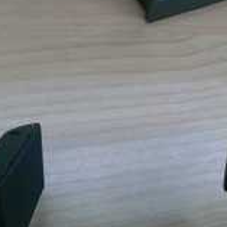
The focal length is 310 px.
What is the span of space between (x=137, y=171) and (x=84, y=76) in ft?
0.173

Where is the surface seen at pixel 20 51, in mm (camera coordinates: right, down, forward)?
(-45, -30, 153)

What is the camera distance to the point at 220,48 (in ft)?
0.569

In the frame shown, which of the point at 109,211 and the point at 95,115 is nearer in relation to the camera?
the point at 109,211

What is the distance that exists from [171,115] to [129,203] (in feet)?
0.154

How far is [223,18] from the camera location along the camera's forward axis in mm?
187

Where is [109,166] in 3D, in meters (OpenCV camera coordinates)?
(-0.002, 0.022, 0.129)

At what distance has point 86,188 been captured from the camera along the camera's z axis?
0.402 feet

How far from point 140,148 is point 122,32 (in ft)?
0.222

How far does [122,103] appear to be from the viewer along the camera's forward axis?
146 mm

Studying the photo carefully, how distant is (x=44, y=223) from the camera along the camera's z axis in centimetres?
11.3

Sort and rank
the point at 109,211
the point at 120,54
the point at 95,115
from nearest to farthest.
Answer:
the point at 109,211 → the point at 95,115 → the point at 120,54

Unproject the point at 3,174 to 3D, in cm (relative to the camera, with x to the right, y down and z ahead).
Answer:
(-2.4, 1.3, 6.8)

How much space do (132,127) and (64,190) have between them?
0.134ft

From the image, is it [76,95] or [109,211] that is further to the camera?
[76,95]

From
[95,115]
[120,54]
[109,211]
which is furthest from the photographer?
[120,54]

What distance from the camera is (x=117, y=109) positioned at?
14.4 cm

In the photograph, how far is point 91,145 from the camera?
0.133m

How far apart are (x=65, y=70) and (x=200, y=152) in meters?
0.073

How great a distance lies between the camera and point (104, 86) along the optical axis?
149 mm

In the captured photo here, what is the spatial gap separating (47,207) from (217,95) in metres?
0.096

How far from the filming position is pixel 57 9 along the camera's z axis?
6.76 inches

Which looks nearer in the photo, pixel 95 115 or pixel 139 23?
pixel 95 115
